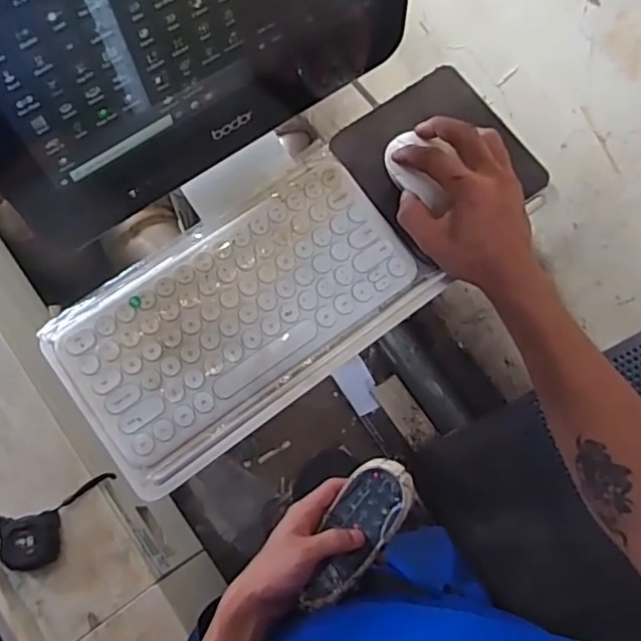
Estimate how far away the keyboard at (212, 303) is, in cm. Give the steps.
Edges: (86, 417), (377, 210)
Real size ≈ 29.5 cm
Size in pixels = √((377 − 86)² + (417 − 210)²) = 357 px
Focal length ≈ 610 px
Depth = focal length × real size ÷ size in pixels = 610 × 29.5 ÷ 357 = 50.4 cm
